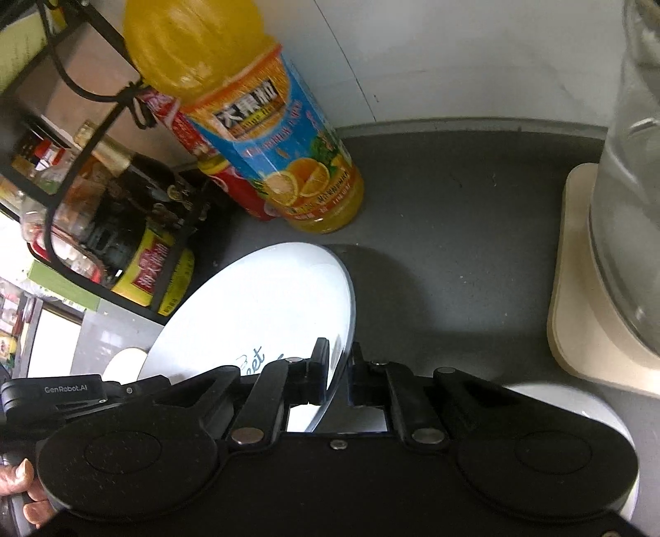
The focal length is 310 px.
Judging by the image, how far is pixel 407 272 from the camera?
0.23 metres

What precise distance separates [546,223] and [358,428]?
0.689 ft

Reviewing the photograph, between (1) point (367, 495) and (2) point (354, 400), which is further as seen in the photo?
(2) point (354, 400)

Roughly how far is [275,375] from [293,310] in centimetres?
10.3

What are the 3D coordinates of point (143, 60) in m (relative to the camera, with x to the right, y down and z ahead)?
(-0.115, -0.125, 0.119)

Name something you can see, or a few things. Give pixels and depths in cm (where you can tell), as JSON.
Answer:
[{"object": "clear glass vessel", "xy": [627, 207]}, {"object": "plastic orange-juice bottle", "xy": [289, 157], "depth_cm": 19.6}, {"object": "plate", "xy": [264, 306], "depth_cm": 20.2}, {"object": "countertop", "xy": [433, 256], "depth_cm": 22.9}]

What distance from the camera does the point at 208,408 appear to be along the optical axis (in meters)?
0.06

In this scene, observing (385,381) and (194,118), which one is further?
(194,118)

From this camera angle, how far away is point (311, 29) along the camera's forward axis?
0.561 ft

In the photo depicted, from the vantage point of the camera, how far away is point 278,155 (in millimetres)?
191

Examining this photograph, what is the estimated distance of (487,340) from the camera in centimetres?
18.8

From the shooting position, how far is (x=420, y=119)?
9.11 inches

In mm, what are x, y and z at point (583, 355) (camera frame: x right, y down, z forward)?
(146, 49, 136)

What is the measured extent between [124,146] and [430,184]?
32.5 cm

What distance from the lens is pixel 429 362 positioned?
0.20 m

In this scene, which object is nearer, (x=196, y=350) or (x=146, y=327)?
(x=196, y=350)

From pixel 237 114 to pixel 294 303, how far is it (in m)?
0.12

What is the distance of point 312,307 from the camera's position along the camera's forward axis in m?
0.18
